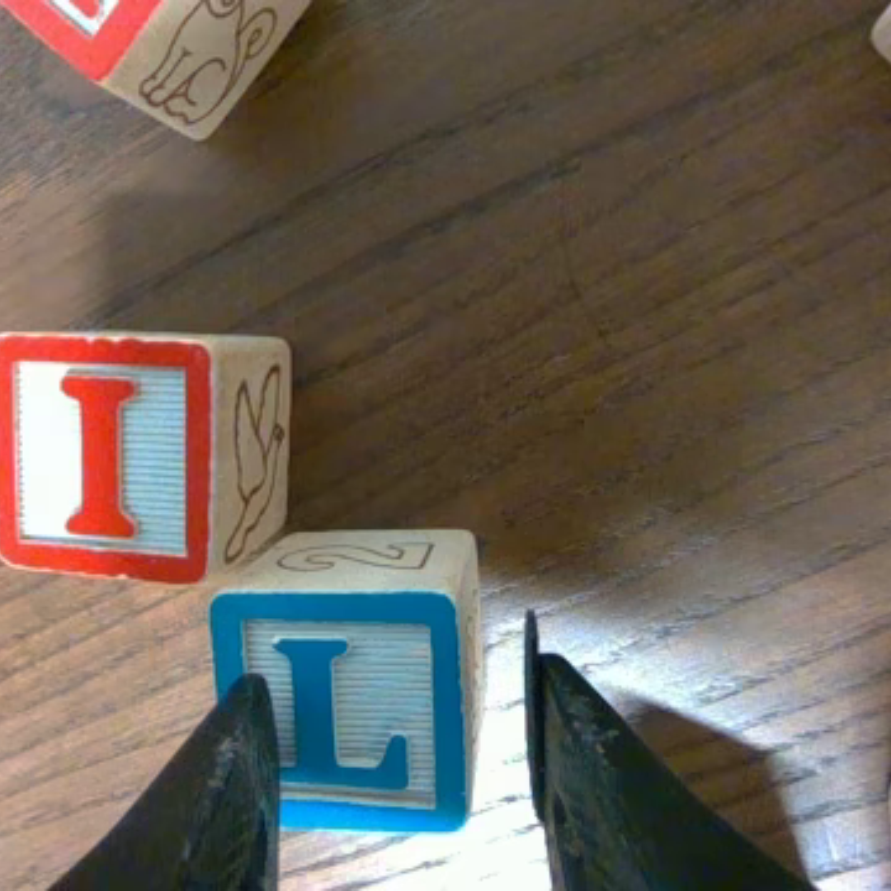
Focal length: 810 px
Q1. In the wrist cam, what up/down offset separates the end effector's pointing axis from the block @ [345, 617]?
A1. up: 15 mm

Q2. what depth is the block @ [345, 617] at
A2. 92 mm

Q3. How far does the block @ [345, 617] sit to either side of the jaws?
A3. left: 4 mm

